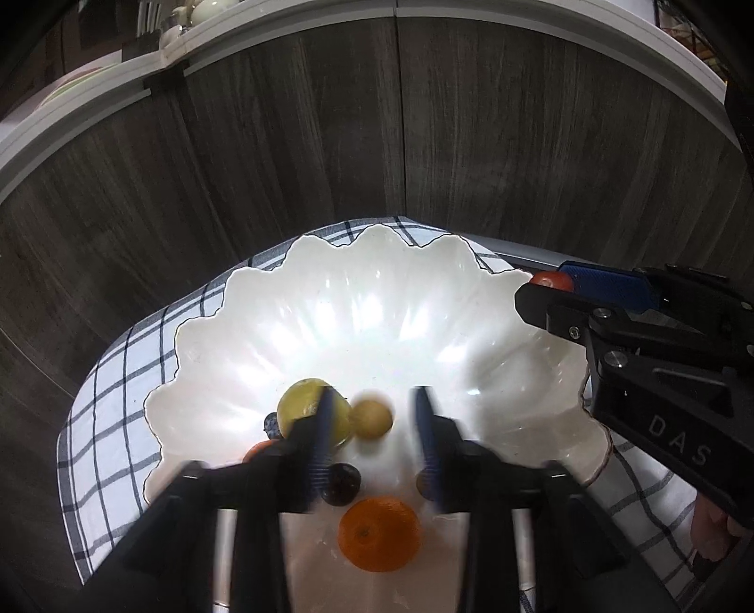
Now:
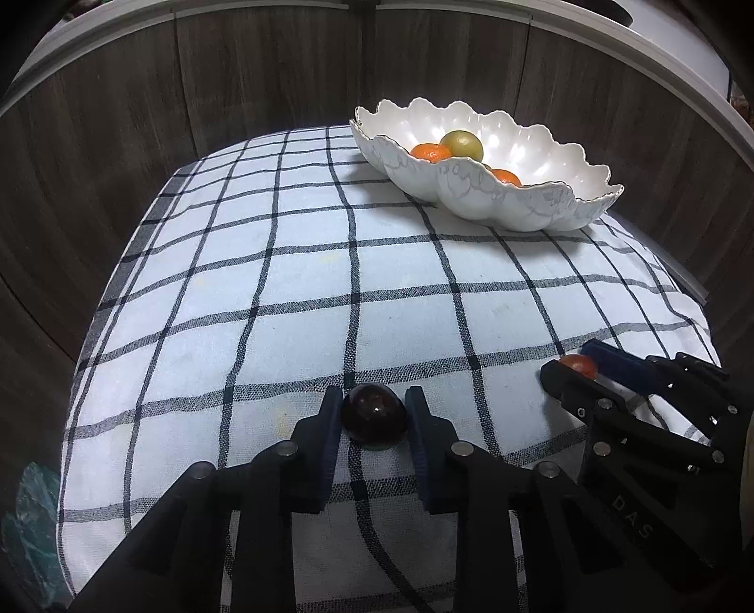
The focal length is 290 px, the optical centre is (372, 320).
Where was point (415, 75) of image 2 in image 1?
[258, 153]
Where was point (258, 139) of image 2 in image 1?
[99, 366]
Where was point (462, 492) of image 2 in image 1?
on the gripper
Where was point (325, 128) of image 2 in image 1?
[157, 323]
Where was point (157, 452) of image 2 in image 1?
out of view
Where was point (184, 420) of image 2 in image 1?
out of view
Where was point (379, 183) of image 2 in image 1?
hidden
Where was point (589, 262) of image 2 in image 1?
hidden
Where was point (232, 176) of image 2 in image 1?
[95, 477]
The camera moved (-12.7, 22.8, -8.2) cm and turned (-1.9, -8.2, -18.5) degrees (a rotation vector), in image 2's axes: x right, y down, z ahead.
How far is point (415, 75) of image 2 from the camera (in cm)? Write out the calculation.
In image 1: (258, 153)
Lens distortion: too large to triangulate
Depth ≈ 46.4 cm
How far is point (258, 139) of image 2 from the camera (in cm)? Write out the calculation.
In image 1: (99, 366)
Lens distortion: too large to triangulate
Depth ≈ 36.6 cm
